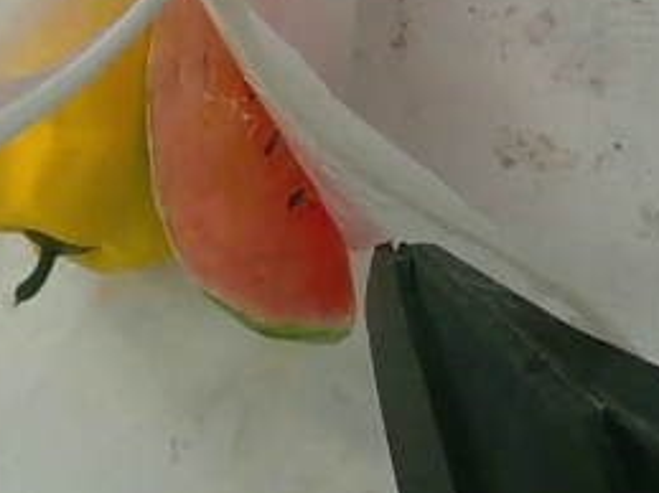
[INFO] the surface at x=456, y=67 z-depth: 12.1 in
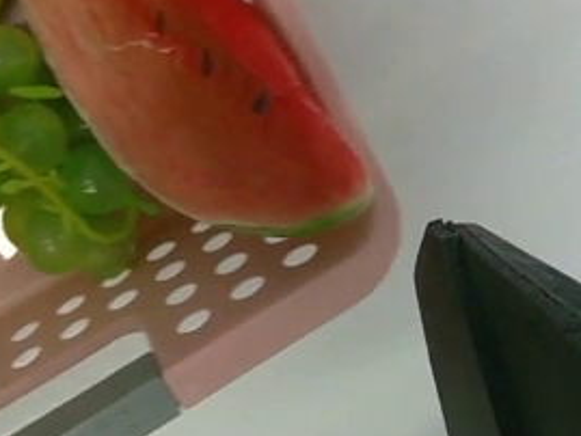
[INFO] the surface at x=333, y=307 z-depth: 8.4 in
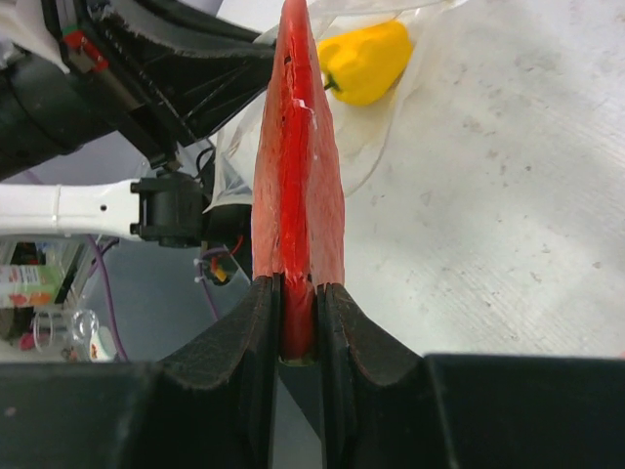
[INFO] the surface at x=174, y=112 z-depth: 8.9 in
